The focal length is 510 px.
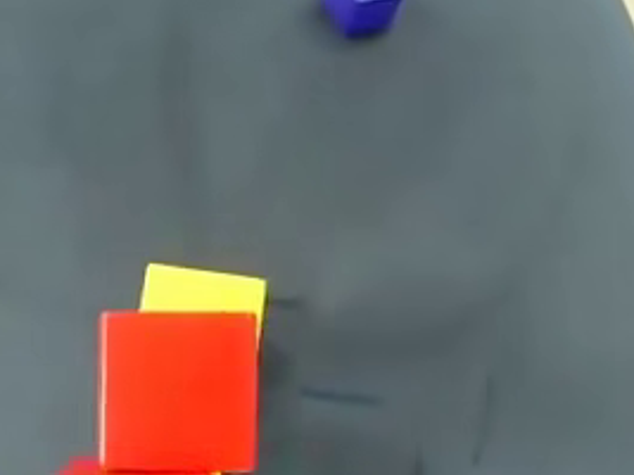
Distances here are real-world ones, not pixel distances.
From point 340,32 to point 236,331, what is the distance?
217 mm

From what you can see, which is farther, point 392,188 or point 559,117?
point 559,117

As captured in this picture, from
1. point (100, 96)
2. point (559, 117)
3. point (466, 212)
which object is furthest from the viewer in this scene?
point (559, 117)

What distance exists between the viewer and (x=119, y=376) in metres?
0.085

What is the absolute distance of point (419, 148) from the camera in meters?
0.251

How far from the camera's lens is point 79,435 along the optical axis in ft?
0.588

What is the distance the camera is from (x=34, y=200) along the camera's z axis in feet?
0.664

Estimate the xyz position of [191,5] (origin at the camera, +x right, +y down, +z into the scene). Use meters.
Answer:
(-0.059, -0.128, 0.250)

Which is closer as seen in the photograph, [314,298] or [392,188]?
[314,298]

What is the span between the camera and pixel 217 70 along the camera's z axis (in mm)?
240

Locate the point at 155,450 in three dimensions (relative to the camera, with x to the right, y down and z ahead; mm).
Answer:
(-28, 39, 83)

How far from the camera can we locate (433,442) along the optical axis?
213 millimetres

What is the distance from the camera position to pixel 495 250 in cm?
24.6

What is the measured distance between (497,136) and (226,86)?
0.148 meters

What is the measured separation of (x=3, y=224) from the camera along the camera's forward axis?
0.196 metres

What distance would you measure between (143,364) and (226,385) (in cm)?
1.6

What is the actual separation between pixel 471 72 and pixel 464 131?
0.043 m

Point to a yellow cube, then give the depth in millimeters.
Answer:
(205, 290), 117 millimeters
